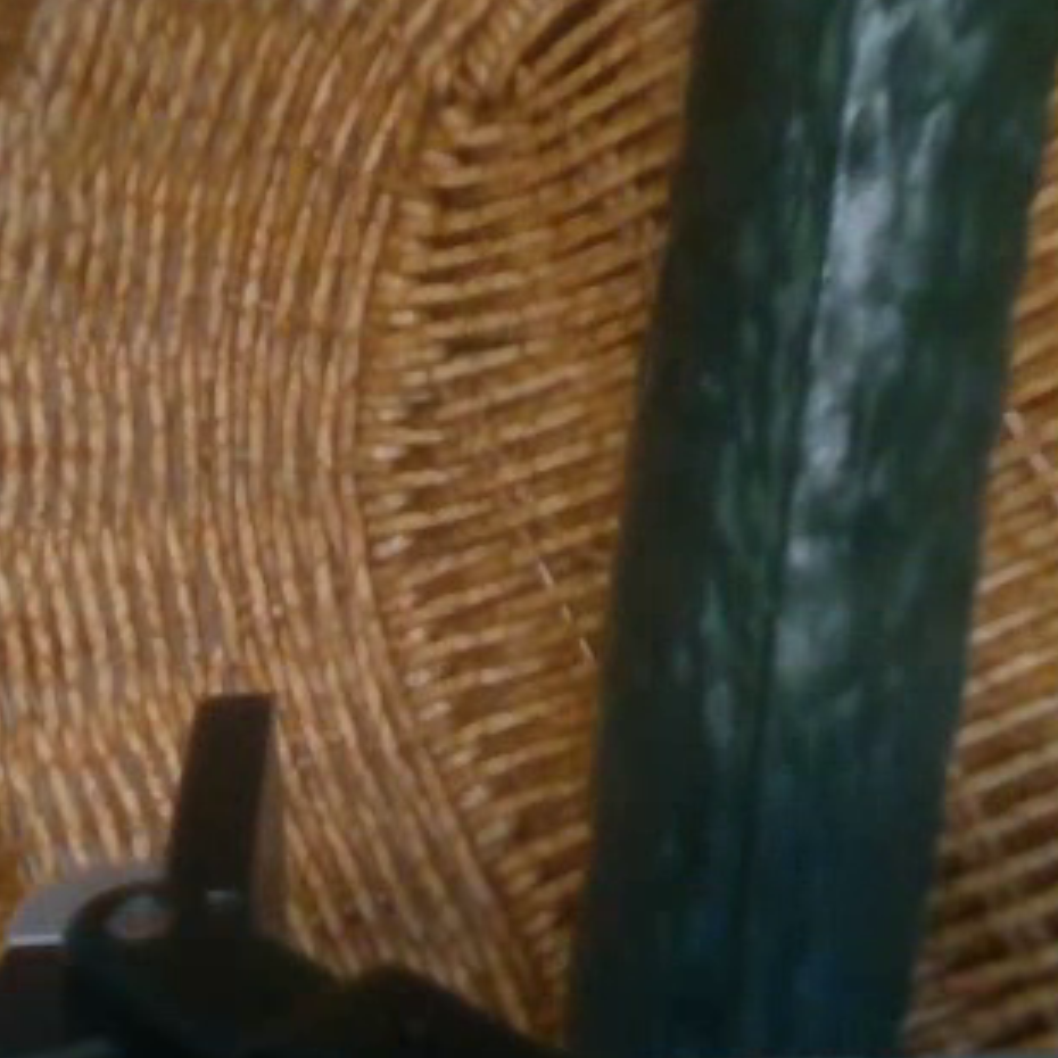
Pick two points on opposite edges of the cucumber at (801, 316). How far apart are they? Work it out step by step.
True span ≈ 3.5 cm
Endpoints: (662, 295), (1012, 350)
Span in the image = √((1012 - 662)² + (350 - 295)²) = 354 px
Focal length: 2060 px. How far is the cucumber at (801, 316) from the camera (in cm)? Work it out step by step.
Depth = focal length × true span / span in the image = 2060 × 3.5 / 354 = 20.4 cm
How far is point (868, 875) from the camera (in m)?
0.202
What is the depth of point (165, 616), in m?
0.258
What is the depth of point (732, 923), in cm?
20.2
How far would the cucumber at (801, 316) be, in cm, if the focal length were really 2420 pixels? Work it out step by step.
Depth = focal length × true span / span in the image = 2420 × 3.5 / 354 = 23.9 cm
